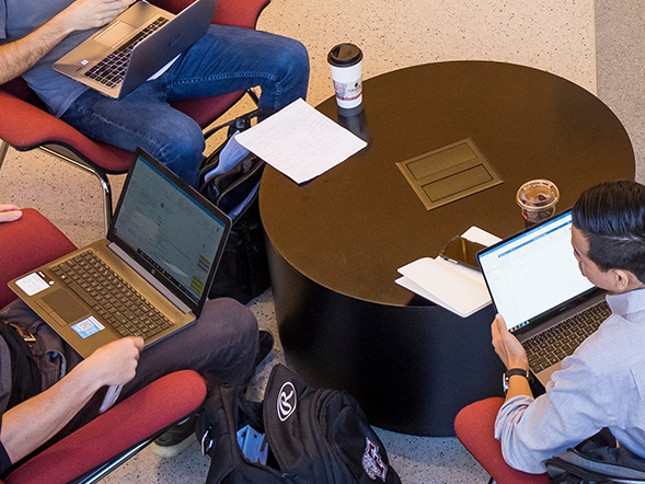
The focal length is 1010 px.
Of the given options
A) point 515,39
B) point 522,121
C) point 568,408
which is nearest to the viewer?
point 568,408

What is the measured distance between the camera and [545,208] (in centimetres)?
240

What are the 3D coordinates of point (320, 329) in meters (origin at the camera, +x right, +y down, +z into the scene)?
(-0.01, 0.21, 2.50)

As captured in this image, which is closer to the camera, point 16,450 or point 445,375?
point 16,450

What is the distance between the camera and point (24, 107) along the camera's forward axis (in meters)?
2.76

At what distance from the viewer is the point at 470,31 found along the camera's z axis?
390cm

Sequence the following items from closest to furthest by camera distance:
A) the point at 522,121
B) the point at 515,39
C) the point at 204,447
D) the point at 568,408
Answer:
the point at 568,408, the point at 204,447, the point at 522,121, the point at 515,39

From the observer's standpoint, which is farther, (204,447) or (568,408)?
(204,447)

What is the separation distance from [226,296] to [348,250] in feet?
1.95

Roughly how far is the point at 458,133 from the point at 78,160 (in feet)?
3.52

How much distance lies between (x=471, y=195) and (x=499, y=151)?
0.19 m

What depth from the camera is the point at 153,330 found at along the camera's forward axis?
2.34 m

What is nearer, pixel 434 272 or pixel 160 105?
pixel 434 272

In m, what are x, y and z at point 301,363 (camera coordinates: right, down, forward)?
(-0.06, 0.32, 2.69)

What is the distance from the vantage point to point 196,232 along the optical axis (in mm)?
2287

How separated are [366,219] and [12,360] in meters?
0.90

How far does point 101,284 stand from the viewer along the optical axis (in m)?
2.45

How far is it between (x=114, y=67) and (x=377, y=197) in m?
0.91

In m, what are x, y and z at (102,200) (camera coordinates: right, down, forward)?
(-0.75, -0.14, 3.41)

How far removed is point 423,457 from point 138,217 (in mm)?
947

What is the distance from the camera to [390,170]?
2.64 meters

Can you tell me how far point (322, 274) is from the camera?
2.39 metres

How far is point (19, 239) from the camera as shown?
8.22ft
